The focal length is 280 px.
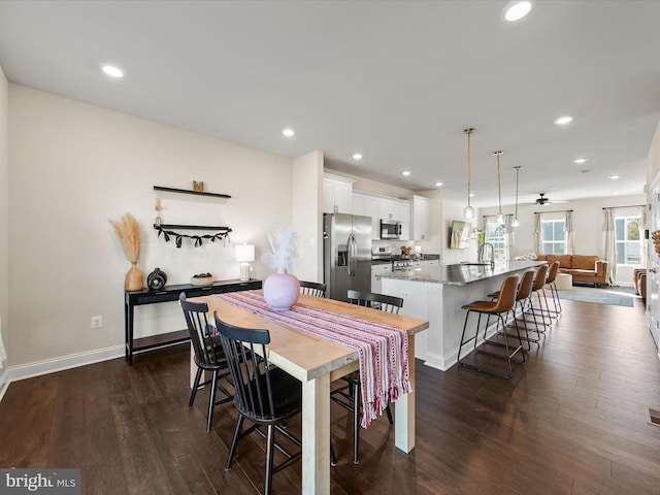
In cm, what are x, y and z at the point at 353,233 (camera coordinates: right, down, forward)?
(39, -24, 481)

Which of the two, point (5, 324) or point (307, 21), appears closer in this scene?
point (307, 21)

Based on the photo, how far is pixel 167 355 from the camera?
324 cm

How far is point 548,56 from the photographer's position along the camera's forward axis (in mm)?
2174

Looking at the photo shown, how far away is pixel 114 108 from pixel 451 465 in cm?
438

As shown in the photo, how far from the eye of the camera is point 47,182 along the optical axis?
110 inches

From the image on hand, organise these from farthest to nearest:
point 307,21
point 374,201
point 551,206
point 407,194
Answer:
point 551,206 > point 407,194 > point 374,201 > point 307,21

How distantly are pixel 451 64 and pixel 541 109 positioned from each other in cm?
150

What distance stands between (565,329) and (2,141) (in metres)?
6.91

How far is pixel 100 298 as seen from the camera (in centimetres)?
310

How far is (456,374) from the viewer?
277 centimetres

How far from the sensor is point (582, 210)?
356 inches

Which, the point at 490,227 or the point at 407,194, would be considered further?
the point at 490,227

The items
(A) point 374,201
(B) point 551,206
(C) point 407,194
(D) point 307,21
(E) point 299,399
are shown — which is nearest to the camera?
(E) point 299,399

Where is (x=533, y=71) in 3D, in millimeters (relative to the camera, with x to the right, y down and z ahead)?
(1699, -1466, 2365)

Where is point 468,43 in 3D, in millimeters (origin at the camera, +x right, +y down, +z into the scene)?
(1002, -1471, 2049)

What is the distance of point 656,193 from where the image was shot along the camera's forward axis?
11.5 ft

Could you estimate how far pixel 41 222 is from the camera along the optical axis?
9.12 ft

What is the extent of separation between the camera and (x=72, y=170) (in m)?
2.93

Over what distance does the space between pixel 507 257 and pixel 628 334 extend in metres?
7.07

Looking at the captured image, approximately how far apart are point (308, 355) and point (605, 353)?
12.8 ft

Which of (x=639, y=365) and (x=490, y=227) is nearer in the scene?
(x=639, y=365)

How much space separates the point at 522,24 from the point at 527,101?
1256 millimetres
